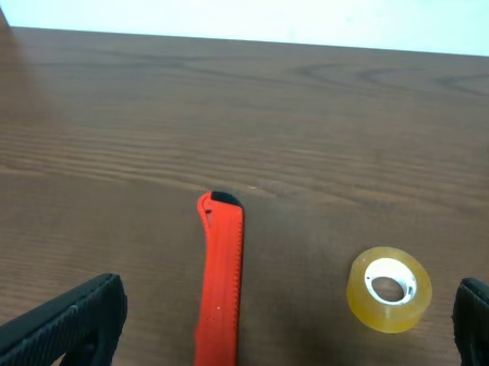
Put a dot at the midpoint of the yellow tape roll and the red box cutter: is the red box cutter to the dot's left or right?
Answer:
left
Which way does the yellow tape roll slide in the picture if it's pulled away from the red box cutter, right or left?
Answer:
right
